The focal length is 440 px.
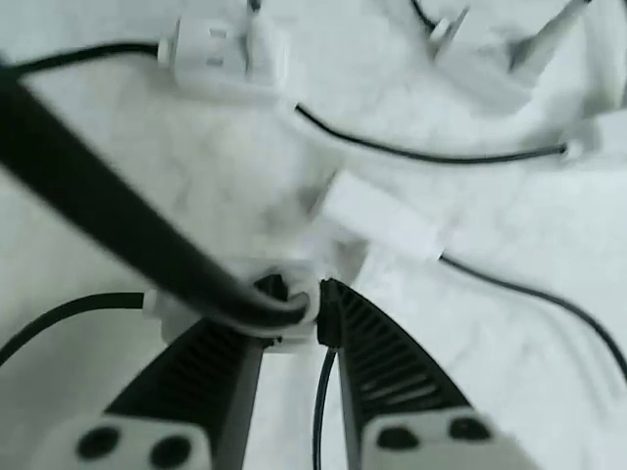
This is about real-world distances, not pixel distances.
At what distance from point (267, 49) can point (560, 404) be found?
0.20m

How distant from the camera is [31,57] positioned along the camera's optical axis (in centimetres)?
18.9

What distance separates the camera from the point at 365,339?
10.8 cm

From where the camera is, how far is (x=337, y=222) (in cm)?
17.4

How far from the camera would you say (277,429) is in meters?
0.18

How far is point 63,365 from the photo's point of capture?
174 millimetres

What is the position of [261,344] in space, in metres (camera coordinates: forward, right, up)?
(0.118, -0.016, -0.029)

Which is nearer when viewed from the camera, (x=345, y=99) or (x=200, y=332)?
(x=200, y=332)

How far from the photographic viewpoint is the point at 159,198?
18.9 centimetres

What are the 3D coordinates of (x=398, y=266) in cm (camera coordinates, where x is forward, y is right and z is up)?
(19.9, 3.4, -1.4)

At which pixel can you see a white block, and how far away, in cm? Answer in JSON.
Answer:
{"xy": [377, 216], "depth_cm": 17.3}

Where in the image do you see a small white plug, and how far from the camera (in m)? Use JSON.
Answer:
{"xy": [299, 339], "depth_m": 0.128}

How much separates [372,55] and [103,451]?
0.20m

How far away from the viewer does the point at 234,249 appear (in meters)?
0.19

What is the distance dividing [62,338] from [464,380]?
0.17 metres

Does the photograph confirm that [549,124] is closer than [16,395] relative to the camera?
No

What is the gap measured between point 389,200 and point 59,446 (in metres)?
0.13

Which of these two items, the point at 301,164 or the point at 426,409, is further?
the point at 301,164

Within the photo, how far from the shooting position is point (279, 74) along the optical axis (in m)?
0.19
